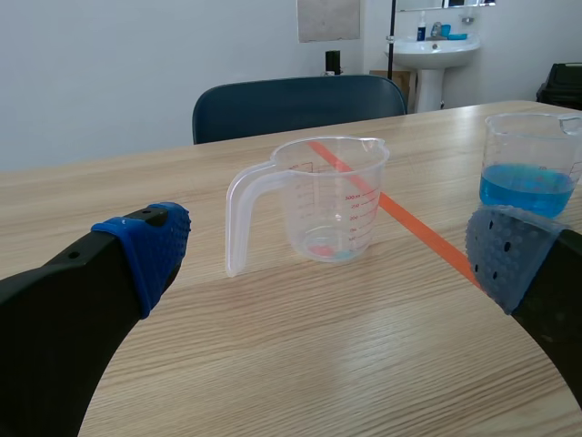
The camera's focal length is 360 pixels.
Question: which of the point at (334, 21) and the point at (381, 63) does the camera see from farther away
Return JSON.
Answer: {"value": "point at (381, 63)"}

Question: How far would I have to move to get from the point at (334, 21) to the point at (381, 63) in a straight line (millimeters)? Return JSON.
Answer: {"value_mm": 703}

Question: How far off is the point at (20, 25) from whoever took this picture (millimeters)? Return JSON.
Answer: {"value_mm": 866}

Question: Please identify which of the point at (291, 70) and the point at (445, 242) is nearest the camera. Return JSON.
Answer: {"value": "point at (445, 242)"}

